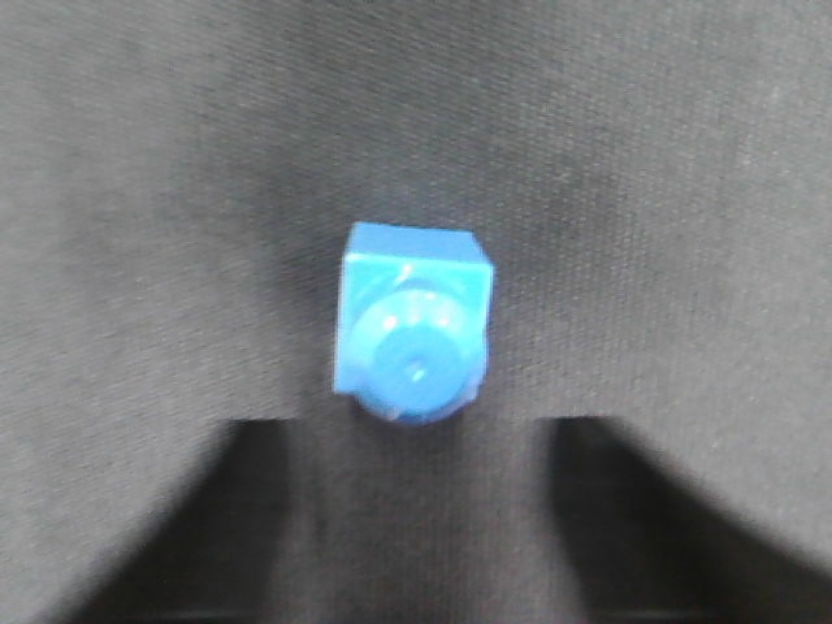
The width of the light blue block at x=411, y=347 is 0.03 metres.
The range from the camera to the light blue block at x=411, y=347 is 0.12 metres.
